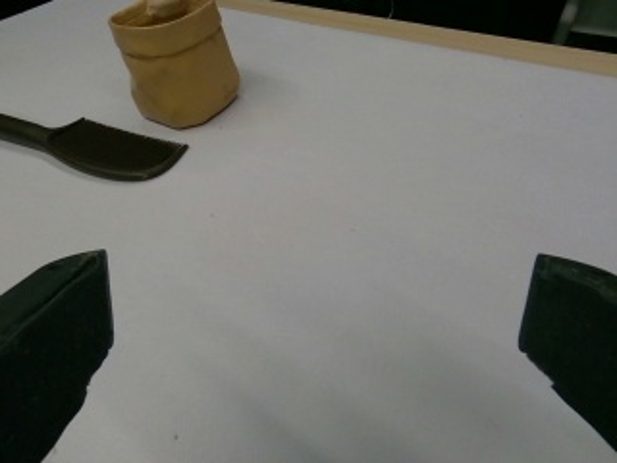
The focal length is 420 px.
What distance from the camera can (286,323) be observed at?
0.195 m

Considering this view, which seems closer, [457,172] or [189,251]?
[189,251]

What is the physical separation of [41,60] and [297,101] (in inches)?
12.20

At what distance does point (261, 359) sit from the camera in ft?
0.598

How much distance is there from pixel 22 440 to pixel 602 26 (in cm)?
179.4

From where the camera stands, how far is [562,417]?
6.35 inches

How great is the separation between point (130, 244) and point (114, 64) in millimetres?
268

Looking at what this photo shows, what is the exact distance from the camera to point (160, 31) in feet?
0.861

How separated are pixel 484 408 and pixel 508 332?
0.037 m

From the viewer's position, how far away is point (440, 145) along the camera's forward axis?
0.284 meters

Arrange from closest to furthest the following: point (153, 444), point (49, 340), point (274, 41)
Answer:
point (49, 340), point (153, 444), point (274, 41)

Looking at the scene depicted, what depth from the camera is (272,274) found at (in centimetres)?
21.5

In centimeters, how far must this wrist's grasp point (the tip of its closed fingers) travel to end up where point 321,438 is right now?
8.5

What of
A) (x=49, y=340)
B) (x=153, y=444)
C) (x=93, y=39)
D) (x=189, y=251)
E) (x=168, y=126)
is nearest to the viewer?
(x=49, y=340)

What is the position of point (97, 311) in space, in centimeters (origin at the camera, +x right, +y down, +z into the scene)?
(-4.1, 1.6, 7.8)

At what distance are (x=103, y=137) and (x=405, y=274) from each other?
240mm

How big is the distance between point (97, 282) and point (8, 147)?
31.8 cm

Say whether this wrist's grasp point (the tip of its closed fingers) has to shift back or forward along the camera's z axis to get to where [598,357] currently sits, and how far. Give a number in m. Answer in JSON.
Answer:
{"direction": "back", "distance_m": 0.038}

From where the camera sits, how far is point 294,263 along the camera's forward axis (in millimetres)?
220

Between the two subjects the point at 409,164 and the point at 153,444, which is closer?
the point at 153,444

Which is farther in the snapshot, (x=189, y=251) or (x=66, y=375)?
(x=189, y=251)

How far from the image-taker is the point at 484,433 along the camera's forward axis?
0.159 meters

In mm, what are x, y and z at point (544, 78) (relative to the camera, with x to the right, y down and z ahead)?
(182, -119, 340)

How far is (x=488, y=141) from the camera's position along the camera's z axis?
28.5cm

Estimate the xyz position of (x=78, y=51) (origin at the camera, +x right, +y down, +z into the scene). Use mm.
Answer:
(-256, -200, 442)

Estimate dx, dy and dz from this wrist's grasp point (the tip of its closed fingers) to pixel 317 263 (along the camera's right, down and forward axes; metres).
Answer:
(0.005, 0.010, 0.106)

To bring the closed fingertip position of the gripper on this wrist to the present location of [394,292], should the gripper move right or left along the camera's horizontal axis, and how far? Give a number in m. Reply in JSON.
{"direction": "right", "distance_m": 0.041}
